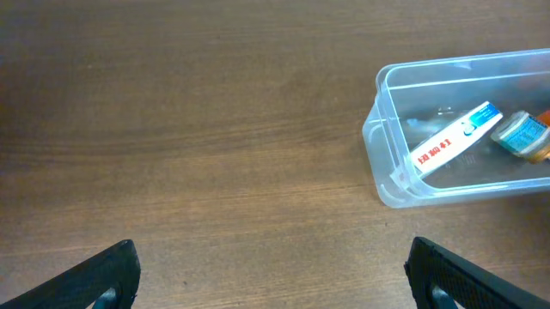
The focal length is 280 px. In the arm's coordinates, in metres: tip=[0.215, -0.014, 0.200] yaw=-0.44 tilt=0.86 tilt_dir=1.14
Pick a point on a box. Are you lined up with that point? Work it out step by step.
Box: pixel (432, 90)
Where the gripper would land if lowered straight down: (275, 267)
Offset right in the image ≈ 0.172 m
Offset up in the image ≈ 0.182 m
Image right, in the arm's axes = (cos(yaw), sin(yaw)) = (cos(-0.44), sin(-0.44)) = (0.905, -0.426)
Image up, in the arm's axes = (-sin(yaw), cos(yaw)) = (0.426, 0.905)
Move = offset right × image right + offset up × image up = 0.172 × (0.905, -0.426) + 0.182 × (0.426, 0.905) = (0.233, 0.091) m
Target = tip + move = (0.215, -0.014) + (0.233, 0.091) = (0.448, 0.077) m
Distance to move = √(0.233² + 0.091²) = 0.250 m
Lined up (within 0.02 m)? 0.250 ≥ 0.02, so no
